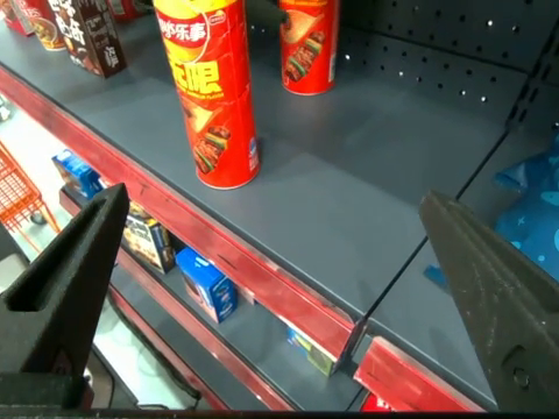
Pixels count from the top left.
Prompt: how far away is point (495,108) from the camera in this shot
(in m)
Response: 0.438

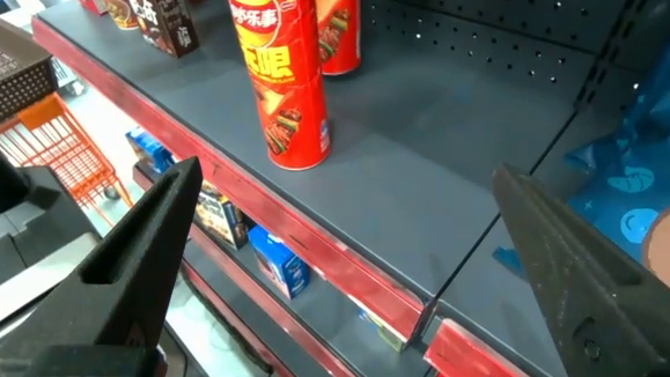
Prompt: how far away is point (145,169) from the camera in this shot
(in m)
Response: 0.965

